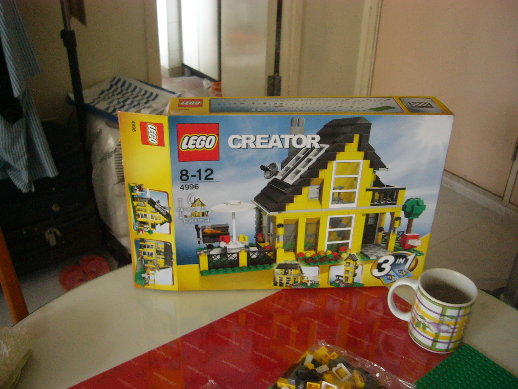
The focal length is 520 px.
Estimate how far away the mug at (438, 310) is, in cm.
76.0
